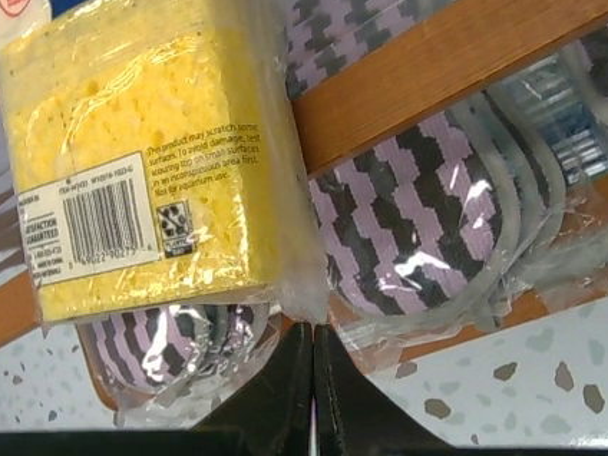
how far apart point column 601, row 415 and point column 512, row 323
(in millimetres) approximately 89 millimetres
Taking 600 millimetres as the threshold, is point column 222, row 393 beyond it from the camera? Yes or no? no
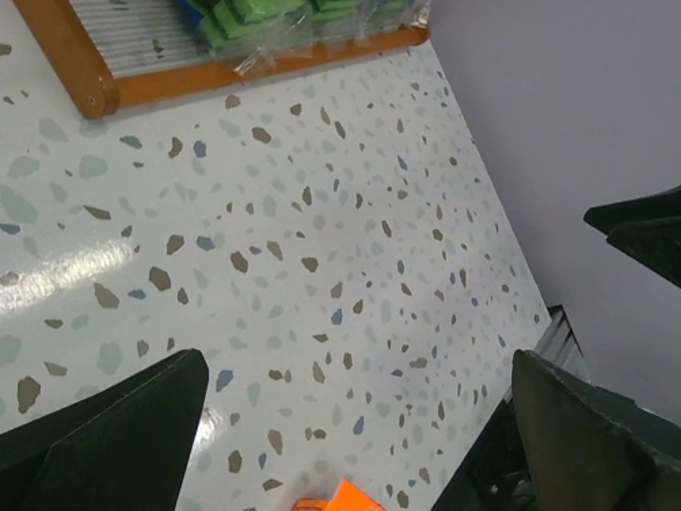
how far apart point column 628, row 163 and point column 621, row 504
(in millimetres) approximately 748 millimetres
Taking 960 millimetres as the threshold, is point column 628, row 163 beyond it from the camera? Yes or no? no
